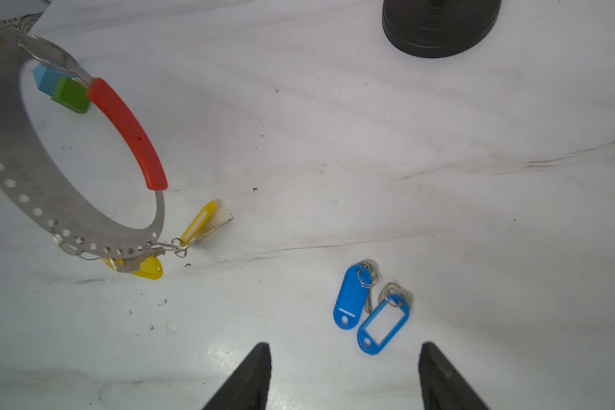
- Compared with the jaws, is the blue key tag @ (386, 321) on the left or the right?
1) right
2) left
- 1
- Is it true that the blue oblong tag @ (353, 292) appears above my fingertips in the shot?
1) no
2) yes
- 2
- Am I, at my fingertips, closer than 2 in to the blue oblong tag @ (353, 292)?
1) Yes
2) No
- 2
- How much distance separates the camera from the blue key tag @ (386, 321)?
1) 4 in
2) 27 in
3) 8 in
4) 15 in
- 3
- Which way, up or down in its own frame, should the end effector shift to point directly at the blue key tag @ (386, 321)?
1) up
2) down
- 2
